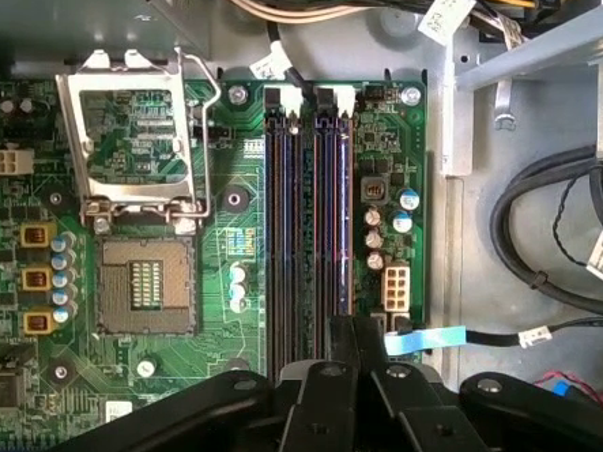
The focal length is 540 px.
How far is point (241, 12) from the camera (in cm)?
23.0
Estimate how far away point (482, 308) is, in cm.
24.8
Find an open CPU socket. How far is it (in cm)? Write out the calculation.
Location: (144, 266)
Edge pixels: (100, 285), (195, 285)
Span in the image = 195 − 100 = 95 px
Real span ≈ 4.0 cm
Distance from the camera = focal length × real span / span in the image = 540 × 4.0 / 95 = 22.7 cm
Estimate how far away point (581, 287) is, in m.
0.245
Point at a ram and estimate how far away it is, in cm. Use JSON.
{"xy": [340, 211], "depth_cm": 21.6}
